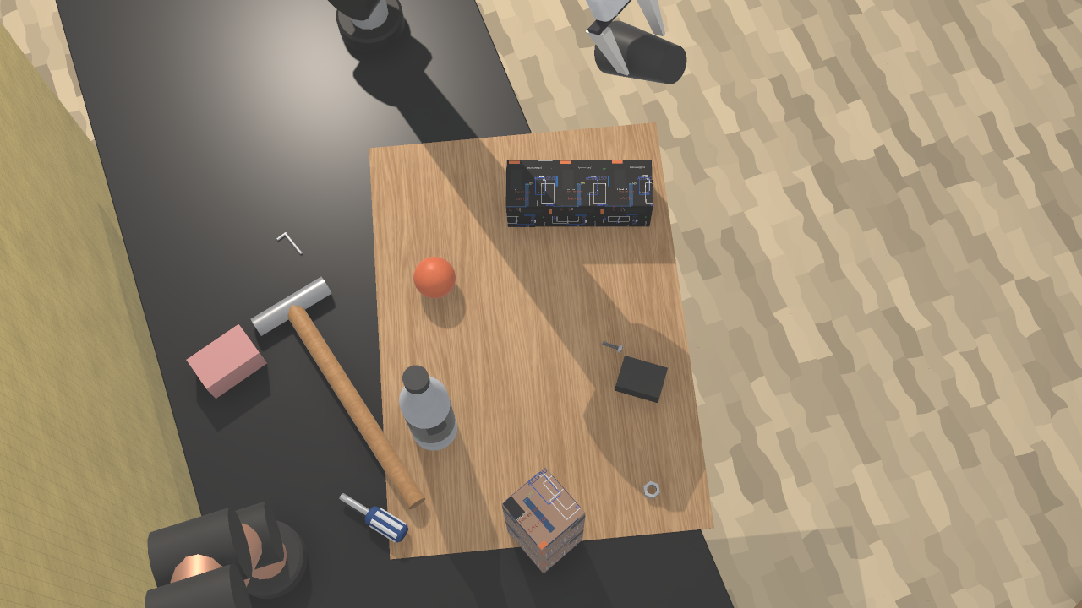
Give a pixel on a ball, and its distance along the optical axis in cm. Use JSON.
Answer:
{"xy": [434, 277], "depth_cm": 161.4}

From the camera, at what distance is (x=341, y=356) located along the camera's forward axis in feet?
5.368

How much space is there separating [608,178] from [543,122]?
0.925 meters

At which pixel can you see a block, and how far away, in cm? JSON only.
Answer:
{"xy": [226, 361], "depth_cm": 158.7}

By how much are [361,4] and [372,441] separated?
601 millimetres

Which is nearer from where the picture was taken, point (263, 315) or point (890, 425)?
point (263, 315)

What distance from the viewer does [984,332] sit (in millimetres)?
2370

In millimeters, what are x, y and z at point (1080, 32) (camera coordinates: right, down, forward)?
(1154, -581, 2601)

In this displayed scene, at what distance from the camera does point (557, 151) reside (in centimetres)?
173.8

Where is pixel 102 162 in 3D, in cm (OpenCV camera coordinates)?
(-62.8, -20.3, 174.2)

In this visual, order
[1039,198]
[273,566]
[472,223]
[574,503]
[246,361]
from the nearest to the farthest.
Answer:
[574,503] → [273,566] → [246,361] → [472,223] → [1039,198]

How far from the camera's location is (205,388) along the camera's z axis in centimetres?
162.3

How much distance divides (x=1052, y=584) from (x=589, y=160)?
1240 mm

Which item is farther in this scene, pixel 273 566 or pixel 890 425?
pixel 890 425

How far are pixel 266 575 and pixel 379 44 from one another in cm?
77.7

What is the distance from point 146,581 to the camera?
1.706 m

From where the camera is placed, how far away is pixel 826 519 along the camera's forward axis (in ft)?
7.376

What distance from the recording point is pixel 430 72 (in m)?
1.786

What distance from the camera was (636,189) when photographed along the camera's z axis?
1.639 metres
